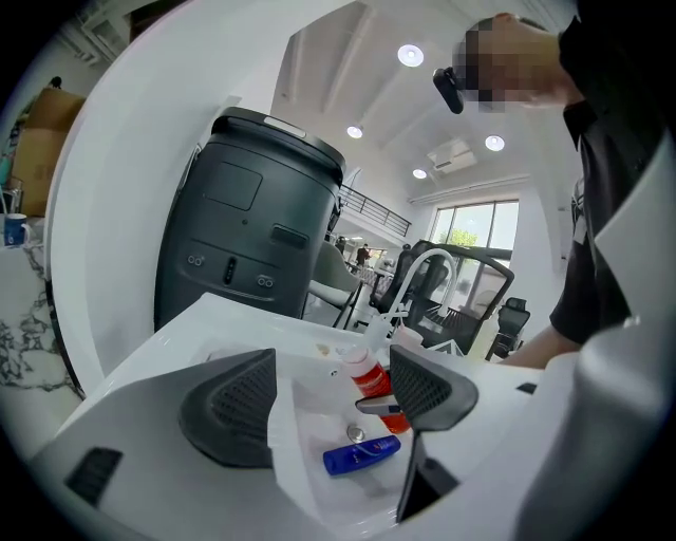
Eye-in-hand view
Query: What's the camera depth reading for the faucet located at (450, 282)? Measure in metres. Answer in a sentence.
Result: The depth of the faucet located at (450, 282) is 0.429 metres.
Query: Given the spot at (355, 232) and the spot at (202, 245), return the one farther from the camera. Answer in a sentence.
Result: Comparing how far the spot at (355, 232) and the spot at (202, 245) are from the camera, the farther is the spot at (355, 232).
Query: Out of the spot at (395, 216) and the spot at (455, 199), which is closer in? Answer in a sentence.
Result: The nearer to the camera, of the spot at (395, 216) and the spot at (455, 199), is the spot at (455, 199).
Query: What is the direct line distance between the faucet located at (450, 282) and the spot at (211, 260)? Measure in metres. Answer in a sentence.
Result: Taking depth into account, the faucet located at (450, 282) and the spot at (211, 260) are 0.730 metres apart.
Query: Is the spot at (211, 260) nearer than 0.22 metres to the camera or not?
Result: No
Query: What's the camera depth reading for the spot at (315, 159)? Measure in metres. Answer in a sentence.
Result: The depth of the spot at (315, 159) is 0.454 metres.
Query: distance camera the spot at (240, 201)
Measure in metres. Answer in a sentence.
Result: The spot at (240, 201) appears at a camera distance of 0.409 metres.
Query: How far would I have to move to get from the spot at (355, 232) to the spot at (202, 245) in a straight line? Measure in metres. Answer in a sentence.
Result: The distance separating the spot at (355, 232) and the spot at (202, 245) is roughly 6.074 metres.
